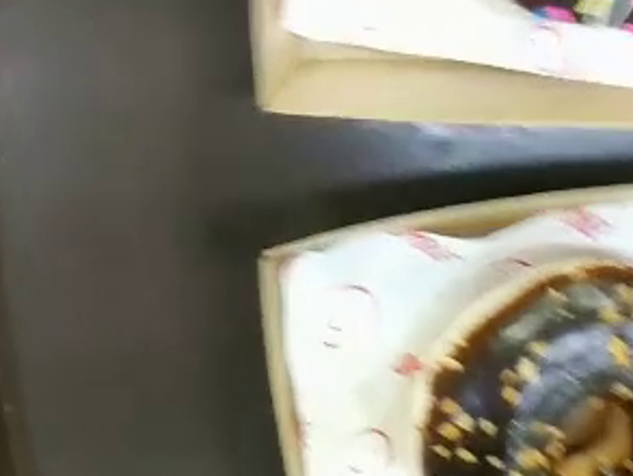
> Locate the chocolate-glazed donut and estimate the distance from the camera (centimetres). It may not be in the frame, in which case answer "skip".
(580, 427), 18.9 centimeters
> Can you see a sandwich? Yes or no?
no
